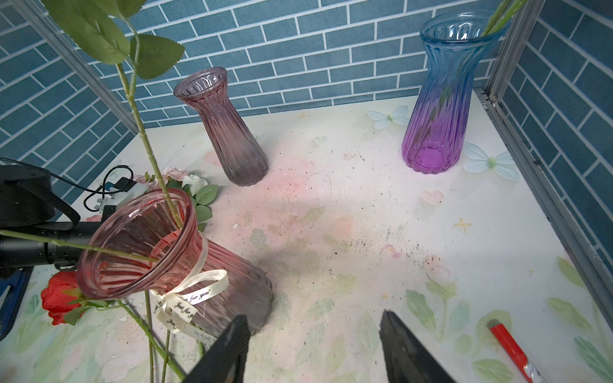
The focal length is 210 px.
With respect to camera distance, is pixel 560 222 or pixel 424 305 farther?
pixel 560 222

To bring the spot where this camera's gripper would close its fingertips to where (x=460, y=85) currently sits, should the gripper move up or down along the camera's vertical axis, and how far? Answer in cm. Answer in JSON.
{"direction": "up", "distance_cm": 21.0}

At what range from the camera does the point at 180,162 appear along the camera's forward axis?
2.108 ft

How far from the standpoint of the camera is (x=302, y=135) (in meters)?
0.597

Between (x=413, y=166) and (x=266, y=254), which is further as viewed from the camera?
(x=413, y=166)

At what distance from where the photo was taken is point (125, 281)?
7.30 inches

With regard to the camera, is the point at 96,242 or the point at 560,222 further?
the point at 560,222

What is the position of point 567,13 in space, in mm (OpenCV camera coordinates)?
(468, -324, 396)

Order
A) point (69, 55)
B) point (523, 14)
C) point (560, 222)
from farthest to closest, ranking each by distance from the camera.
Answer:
point (69, 55) > point (523, 14) > point (560, 222)

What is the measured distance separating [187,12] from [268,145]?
0.369 metres

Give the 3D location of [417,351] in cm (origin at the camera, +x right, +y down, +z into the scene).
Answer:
(3.4, 4.6, 7.0)

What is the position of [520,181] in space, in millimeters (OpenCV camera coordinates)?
(375, -34, 387)

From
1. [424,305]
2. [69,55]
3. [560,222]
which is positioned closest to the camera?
[424,305]

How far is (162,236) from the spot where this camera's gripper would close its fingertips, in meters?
0.207

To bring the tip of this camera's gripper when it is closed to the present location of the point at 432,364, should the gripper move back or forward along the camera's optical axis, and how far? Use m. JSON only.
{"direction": "back", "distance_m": 0.029}

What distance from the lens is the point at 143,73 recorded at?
0.186 metres

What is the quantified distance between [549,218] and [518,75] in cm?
36.2

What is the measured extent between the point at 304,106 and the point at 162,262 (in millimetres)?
640

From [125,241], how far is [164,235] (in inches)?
1.24

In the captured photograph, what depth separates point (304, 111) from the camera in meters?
0.670

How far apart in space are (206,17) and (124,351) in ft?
2.307

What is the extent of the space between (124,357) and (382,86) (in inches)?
31.20

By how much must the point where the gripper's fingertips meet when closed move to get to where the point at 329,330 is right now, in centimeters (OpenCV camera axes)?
(2.6, 12.3, 21.4)

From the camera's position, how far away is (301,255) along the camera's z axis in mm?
385

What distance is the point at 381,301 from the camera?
31.6 cm

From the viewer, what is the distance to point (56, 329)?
39.7 centimetres

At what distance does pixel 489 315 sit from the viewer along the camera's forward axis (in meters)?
0.282
